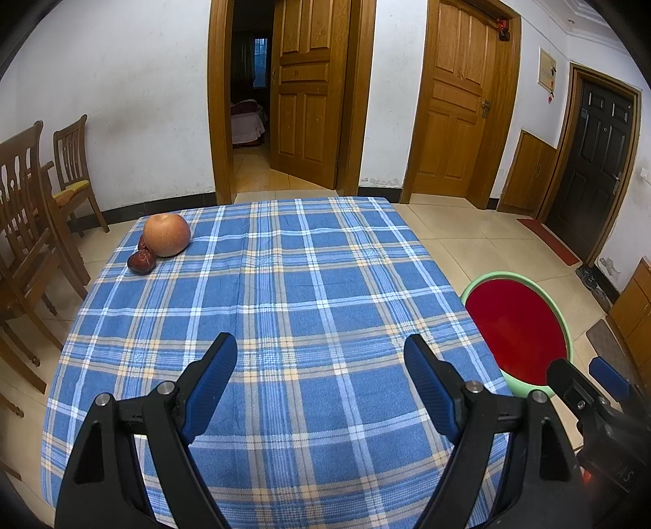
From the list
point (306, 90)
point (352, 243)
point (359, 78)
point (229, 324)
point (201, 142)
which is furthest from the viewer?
point (306, 90)

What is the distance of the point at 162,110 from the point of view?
107.2cm

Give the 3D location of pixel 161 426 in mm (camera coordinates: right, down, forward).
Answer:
(-46, 45, 50)

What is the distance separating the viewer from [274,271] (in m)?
0.328

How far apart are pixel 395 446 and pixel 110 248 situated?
6.152 ft

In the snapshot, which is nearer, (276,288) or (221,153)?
(276,288)

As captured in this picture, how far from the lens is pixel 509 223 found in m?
1.858

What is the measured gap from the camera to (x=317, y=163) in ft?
6.248

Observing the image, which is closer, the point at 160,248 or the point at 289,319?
the point at 289,319

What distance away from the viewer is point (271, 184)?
199.3cm

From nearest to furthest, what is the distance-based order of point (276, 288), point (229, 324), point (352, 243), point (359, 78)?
point (229, 324) < point (276, 288) < point (352, 243) < point (359, 78)

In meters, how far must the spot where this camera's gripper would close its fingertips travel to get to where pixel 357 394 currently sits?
0.116

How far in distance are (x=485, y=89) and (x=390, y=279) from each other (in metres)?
2.328

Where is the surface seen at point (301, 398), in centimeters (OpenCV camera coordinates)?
(-1.9, 11.6, 20.2)

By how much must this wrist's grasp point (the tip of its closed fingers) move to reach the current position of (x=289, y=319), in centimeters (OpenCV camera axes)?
(-3.7, 2.0, 14.1)

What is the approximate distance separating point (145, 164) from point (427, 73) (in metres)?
1.995

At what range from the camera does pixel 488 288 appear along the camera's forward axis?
0.383 meters

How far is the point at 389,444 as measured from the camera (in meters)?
0.170

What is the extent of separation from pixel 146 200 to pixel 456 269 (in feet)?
6.857

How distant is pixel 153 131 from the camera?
114.0 cm

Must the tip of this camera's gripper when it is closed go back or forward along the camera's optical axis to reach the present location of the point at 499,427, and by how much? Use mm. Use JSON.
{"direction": "back", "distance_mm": 76}

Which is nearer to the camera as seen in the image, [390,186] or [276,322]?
[276,322]

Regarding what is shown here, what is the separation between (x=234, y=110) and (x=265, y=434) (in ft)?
12.652

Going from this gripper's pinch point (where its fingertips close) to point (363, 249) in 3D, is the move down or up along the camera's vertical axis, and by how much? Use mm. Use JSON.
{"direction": "up", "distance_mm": 65}

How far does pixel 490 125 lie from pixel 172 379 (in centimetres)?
255.6

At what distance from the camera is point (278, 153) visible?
2.151 m

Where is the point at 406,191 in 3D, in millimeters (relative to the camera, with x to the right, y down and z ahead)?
(643, -593, 1781)
